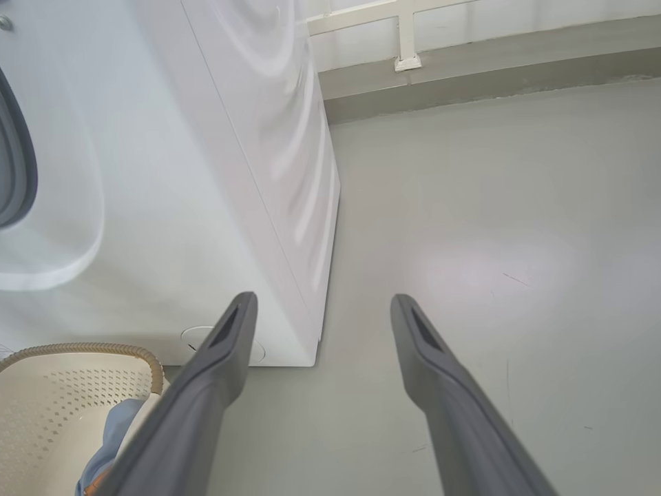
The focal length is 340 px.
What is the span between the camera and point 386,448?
35.5 cm

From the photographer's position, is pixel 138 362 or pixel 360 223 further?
pixel 360 223

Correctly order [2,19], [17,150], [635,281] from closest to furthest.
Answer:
1. [2,19]
2. [17,150]
3. [635,281]

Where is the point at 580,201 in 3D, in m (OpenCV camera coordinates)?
(0.387, -0.072, 0.533)

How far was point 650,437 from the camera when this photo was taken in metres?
0.308

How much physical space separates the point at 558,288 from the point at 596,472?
0.687 feet

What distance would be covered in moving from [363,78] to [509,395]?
0.853 meters

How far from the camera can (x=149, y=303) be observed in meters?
0.346

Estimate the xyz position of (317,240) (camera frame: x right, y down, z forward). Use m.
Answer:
(-0.020, -0.011, 0.471)

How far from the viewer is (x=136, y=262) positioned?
295mm

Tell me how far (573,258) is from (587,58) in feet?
1.900

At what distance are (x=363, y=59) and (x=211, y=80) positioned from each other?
2.993 feet

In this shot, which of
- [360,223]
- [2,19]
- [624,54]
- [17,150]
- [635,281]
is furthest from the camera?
[624,54]

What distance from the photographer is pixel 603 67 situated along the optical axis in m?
0.760

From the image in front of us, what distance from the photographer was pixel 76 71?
17.8cm

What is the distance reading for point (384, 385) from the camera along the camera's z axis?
402 mm

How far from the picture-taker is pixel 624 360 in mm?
360

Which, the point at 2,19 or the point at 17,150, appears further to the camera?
the point at 17,150

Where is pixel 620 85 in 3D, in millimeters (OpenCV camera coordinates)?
(637, -357, 740)

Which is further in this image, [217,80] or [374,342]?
[374,342]

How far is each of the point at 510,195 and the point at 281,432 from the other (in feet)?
1.667

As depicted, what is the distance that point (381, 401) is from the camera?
39.0 cm

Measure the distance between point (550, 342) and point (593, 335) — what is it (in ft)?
0.154
